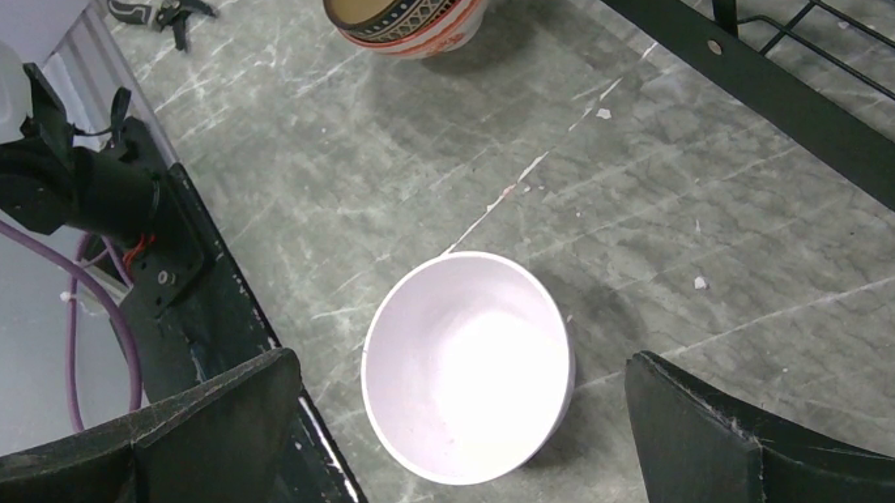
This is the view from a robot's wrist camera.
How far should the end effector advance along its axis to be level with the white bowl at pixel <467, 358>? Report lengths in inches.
3.8

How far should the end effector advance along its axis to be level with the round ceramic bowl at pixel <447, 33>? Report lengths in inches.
9.4

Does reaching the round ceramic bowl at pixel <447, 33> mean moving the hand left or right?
left

